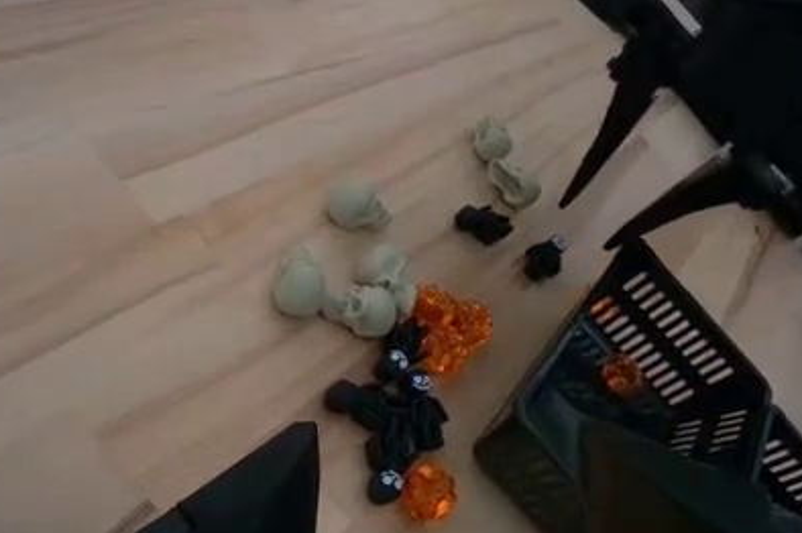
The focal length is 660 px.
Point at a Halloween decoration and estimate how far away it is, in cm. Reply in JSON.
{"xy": [513, 182], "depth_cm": 38.8}
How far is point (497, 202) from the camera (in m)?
0.389
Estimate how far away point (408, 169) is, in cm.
35.8
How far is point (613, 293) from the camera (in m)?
0.354
